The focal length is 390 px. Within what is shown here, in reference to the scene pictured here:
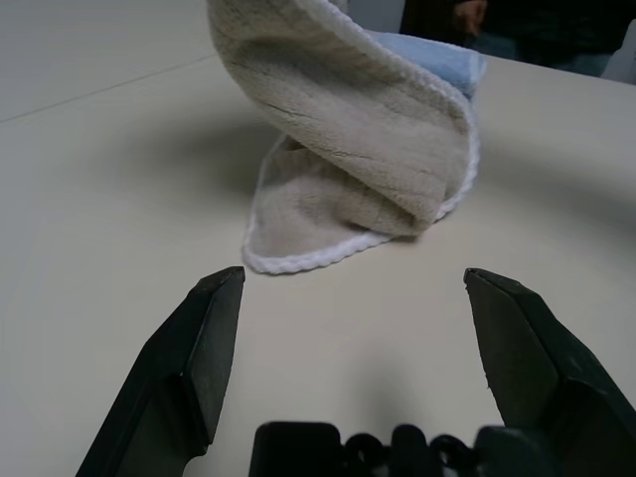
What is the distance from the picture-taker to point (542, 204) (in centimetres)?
31.4

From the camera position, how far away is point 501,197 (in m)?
0.317

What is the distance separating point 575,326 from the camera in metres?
0.219

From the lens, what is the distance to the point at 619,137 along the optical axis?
0.434m

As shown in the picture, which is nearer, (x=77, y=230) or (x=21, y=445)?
(x=21, y=445)

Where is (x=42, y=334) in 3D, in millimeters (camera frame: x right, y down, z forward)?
(-130, 42, 185)

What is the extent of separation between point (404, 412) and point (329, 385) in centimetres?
3.5

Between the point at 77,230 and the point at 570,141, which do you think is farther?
the point at 570,141

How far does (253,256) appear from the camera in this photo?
0.234m

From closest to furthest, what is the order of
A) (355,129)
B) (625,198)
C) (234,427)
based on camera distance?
(234,427)
(355,129)
(625,198)

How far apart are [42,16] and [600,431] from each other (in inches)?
32.18

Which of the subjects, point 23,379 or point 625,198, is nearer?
point 23,379

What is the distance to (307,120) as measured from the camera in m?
0.205

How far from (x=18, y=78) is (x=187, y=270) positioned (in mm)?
368

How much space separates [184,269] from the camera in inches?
8.79

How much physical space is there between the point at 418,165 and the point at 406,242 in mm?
52

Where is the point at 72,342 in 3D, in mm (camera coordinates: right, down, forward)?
(-115, 46, 183)

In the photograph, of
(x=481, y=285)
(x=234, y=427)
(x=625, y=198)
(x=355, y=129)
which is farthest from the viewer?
(x=625, y=198)

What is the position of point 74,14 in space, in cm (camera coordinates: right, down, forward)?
(-39.5, -37.6, 63.1)

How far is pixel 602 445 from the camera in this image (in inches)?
2.66

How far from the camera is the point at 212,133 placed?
0.355m

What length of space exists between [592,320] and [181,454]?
0.234m

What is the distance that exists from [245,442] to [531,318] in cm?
11.9
